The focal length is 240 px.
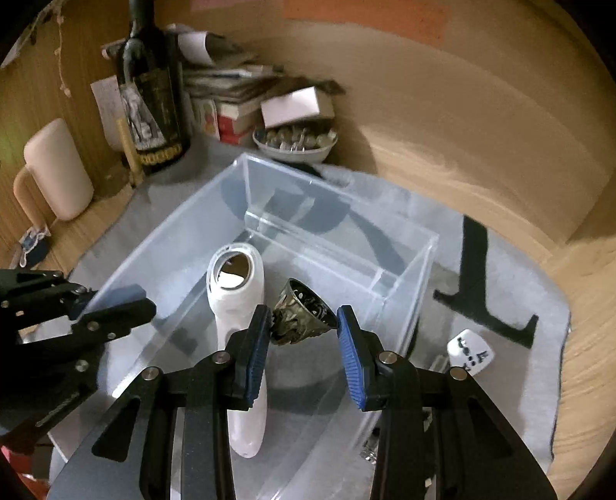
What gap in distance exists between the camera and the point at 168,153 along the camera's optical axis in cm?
22.7

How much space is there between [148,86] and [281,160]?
0.18 m

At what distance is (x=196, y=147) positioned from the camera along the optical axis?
0.26 meters

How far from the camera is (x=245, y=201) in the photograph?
0.681ft

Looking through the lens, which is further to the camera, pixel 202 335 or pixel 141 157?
pixel 141 157

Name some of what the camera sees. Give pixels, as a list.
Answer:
- small dark patterned metal cup (304,312)
- clear plastic bin (270,215)

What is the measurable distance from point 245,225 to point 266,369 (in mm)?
134

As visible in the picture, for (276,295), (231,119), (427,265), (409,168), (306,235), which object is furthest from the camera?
(409,168)

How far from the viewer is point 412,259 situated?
0.541 feet

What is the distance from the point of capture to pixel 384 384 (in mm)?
68

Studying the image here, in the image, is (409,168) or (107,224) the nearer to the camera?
(107,224)

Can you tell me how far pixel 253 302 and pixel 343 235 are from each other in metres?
0.09

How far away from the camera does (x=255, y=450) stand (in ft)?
0.36

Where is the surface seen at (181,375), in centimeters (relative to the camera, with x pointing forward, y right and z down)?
(6.7, -4.5, 4.5)

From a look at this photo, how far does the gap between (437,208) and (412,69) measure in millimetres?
181

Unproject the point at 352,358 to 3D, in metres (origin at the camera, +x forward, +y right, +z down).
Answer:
(0.085, 0.018, 0.042)

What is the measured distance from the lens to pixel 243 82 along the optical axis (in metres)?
0.21

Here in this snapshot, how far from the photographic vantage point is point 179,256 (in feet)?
0.51
